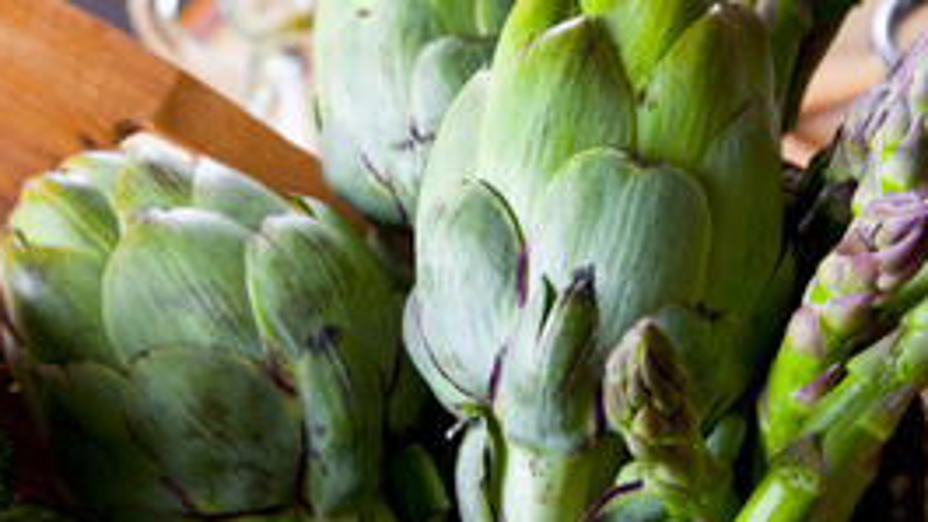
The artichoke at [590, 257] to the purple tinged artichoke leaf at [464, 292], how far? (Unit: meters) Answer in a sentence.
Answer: The Euclidean distance from the artichoke at [590, 257] to the purple tinged artichoke leaf at [464, 292] measures 0.031 m.
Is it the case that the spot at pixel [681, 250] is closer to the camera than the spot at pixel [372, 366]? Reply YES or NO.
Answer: YES.
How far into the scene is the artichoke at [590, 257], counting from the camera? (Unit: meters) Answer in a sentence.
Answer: Seen from the camera, the artichoke at [590, 257] lies at a depth of 0.466 m.
